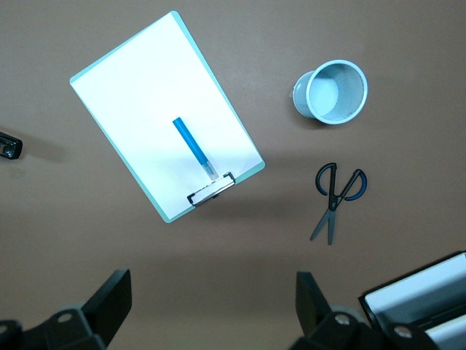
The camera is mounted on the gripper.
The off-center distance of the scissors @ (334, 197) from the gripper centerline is 20.4 centimeters to the right.
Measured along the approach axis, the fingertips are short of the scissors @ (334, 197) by 37.0 centimeters.
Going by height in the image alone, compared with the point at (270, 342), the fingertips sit higher.
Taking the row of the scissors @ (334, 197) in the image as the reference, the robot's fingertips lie below it.
